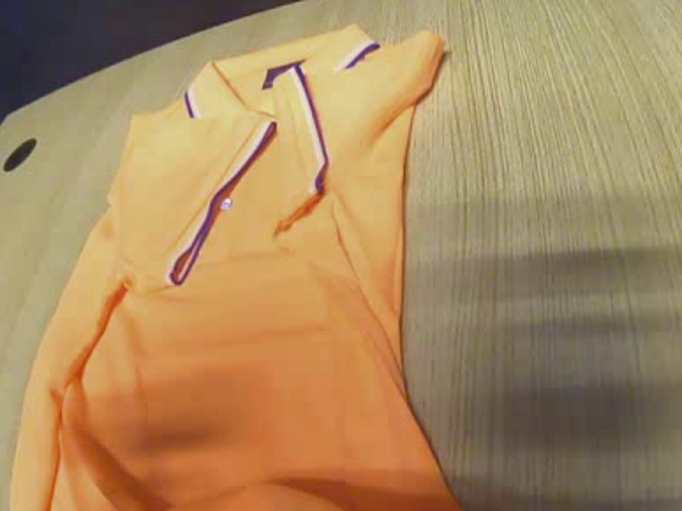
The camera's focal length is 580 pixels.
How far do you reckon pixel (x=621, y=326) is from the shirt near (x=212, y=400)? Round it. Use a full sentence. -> Measured point to point, pixel (x=621, y=326) and the shirt near (x=212, y=400) are 8 inches apart.
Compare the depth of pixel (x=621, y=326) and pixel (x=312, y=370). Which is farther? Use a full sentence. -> Between pixel (x=621, y=326) and pixel (x=312, y=370), the object deeper in the scene is pixel (x=312, y=370).
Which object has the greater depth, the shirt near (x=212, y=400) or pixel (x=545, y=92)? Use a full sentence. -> Depth comparison of the shirt near (x=212, y=400) and pixel (x=545, y=92): the farther is pixel (x=545, y=92).
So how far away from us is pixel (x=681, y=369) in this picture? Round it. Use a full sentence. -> The z-distance from the camera to pixel (x=681, y=369) is 8 inches.
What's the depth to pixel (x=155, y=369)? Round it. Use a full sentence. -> In camera coordinates, pixel (x=155, y=369) has a depth of 12 inches.
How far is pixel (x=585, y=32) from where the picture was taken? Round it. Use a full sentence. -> The picture puts pixel (x=585, y=32) at a depth of 15 inches.
